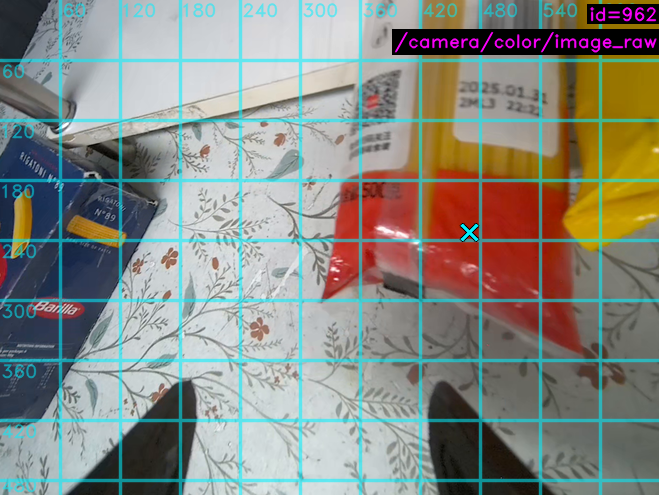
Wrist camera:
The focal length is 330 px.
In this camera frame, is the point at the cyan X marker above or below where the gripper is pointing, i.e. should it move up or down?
up
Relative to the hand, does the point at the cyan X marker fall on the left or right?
right
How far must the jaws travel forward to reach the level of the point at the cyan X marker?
31 millimetres
